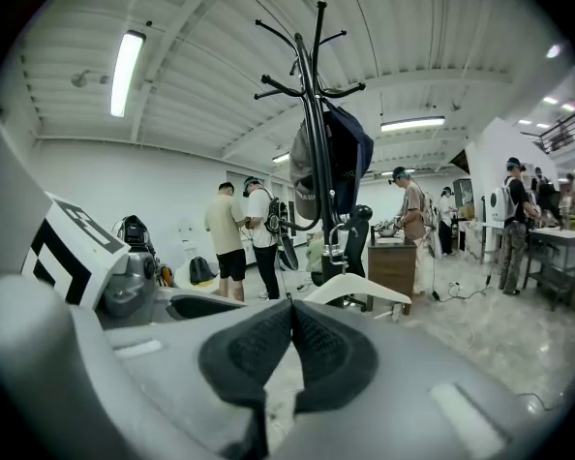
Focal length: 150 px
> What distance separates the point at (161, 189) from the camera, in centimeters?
Estimated at 231.3 cm.
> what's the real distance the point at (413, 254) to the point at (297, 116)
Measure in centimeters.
Just about 249.2 cm.
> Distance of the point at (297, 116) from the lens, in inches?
79.5 in, roughly.
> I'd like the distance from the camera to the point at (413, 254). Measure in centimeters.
Depth: 111.4 cm.
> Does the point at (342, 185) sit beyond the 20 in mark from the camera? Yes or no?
No
